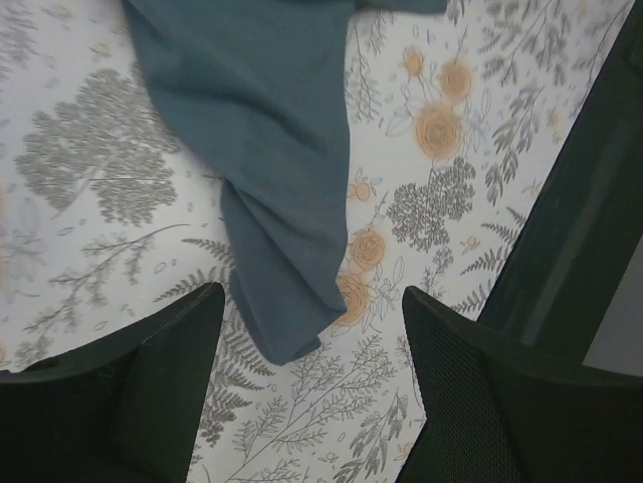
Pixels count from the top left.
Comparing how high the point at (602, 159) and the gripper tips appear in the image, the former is higher.
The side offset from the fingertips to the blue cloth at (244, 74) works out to 1.5 in to the left.
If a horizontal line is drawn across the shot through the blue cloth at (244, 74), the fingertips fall below it.
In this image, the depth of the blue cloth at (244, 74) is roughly 8.5 in.
